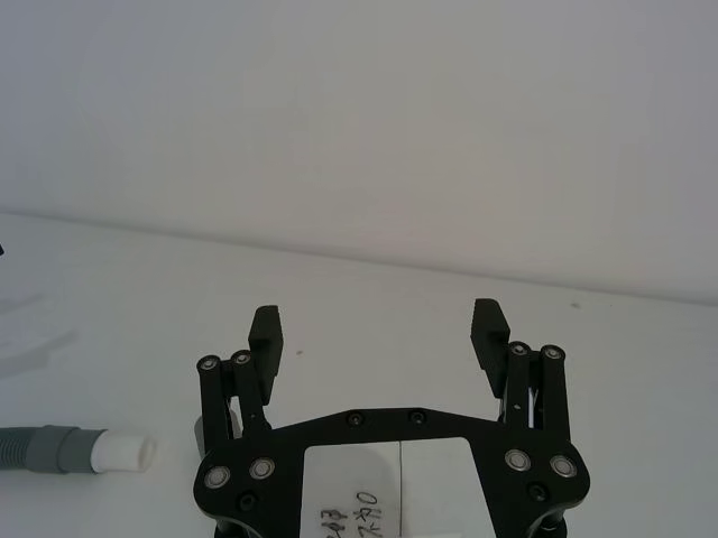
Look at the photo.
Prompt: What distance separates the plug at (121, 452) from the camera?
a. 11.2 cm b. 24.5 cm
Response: b.

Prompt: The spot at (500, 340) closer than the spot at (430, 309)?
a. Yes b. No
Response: a.

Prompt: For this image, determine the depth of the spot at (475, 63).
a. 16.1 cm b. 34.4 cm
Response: b.

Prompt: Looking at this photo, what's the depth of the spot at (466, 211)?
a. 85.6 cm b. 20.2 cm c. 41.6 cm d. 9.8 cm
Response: c.

